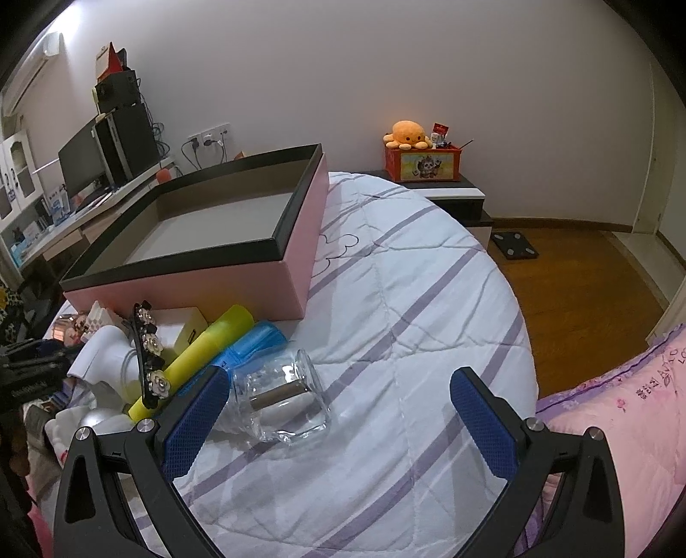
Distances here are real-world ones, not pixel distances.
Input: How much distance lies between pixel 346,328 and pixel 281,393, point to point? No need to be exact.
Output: 6 cm
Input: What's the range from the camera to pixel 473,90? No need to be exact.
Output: 90 cm
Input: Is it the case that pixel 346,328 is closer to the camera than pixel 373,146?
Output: yes
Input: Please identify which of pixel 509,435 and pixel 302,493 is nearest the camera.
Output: pixel 509,435
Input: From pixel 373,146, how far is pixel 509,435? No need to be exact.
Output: 135 cm
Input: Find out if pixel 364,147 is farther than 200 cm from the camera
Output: no
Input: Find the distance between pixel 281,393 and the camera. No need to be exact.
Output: 12 cm
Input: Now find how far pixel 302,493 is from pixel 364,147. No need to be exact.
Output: 135 cm
